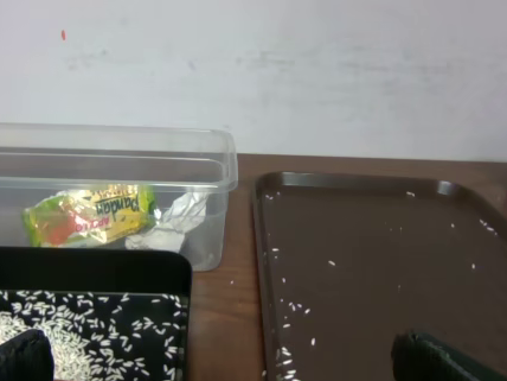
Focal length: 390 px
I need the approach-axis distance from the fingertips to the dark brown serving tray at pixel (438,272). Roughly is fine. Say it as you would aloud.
Twenty-five centimetres.
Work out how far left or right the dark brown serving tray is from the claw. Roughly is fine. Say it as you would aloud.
Right by twenty-two centimetres.
